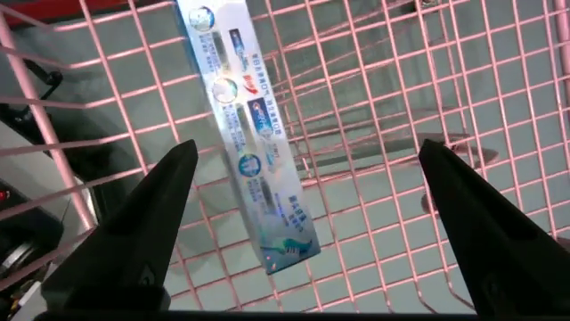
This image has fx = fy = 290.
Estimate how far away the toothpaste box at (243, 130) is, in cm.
15.0
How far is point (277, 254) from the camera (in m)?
0.158
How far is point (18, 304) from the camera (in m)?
0.669
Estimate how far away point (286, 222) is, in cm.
15.7
